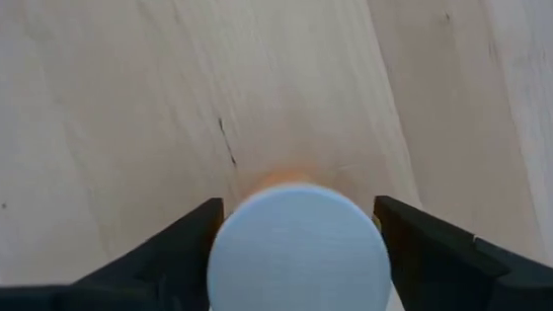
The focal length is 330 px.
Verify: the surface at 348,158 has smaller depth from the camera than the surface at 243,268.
No.
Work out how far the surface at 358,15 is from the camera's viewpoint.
About 14.1 centimeters.
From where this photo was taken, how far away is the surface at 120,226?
About 14.5 centimeters.
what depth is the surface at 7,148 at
About 14.2 centimeters.
